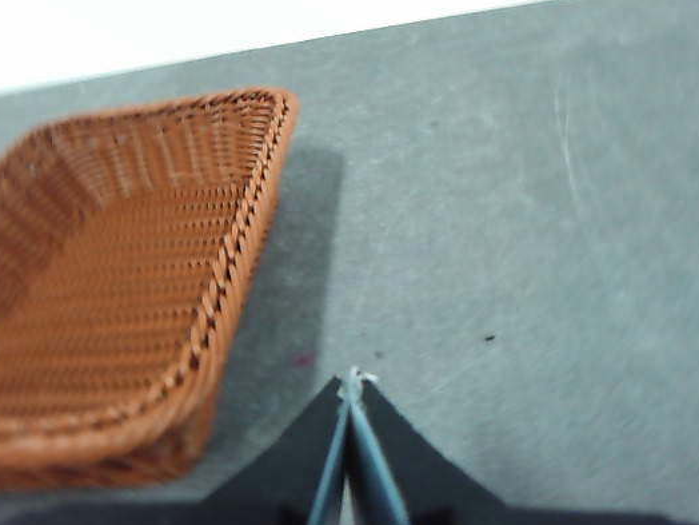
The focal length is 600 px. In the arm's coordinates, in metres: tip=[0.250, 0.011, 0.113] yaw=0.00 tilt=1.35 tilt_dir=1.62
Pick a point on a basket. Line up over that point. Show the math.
Basket: pixel (94, 302)
Where the gripper would land: below the picture
Offset right in the picture ≈ -0.163 m
Offset up in the picture ≈ 0.173 m
Picture right, in the arm's axes = (cos(yaw), sin(yaw)) = (cos(0.00), sin(0.00)) = (1.000, 0.000)
Picture up, in the arm's axes = (-sin(yaw), cos(yaw)) = (0.000, 1.000)
Move = offset right × picture right + offset up × picture up = -0.163 × (1.000, 0.000) + 0.173 × (0.000, 1.000) = (-0.163, 0.173) m
New position = tip + move = (0.250, 0.011) + (-0.163, 0.173) = (0.087, 0.184) m
Length of the move = √((-0.163)² + 0.173²) = 0.238 m
Lined up to begin with (within 0.02 m)? 0.238 ≥ 0.02, so no
